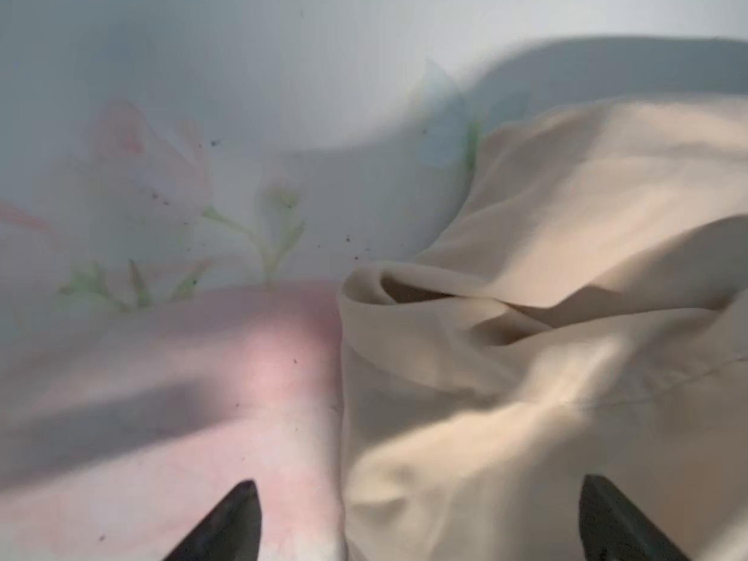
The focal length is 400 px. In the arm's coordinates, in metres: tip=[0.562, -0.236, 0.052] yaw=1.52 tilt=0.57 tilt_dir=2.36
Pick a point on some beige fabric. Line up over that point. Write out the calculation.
Beige fabric: pixel (612, 330)
Going straight down, the gripper lands at: (367, 422)
Offset right in the image ≈ 0.079 m
Offset up in the image ≈ 0.026 m
Image right, in the arm's axes = (cos(yaw), sin(yaw)) = (cos(1.52), sin(1.52)) = (0.051, 0.999)
Image up, in the arm's axes = (-sin(yaw), cos(yaw)) = (-0.999, 0.051)
Move = offset right × image right + offset up × image up = 0.079 × (0.051, 0.999) + 0.026 × (-0.999, 0.051) = (-0.022, 0.080) m
New position = tip + move = (0.562, -0.236) + (-0.022, 0.080) = (0.540, -0.156) m
Distance to move = √((-0.022)² + 0.080²) = 0.083 m
Already lined up (within 0.02 m)? 0.083 ≥ 0.02, so no
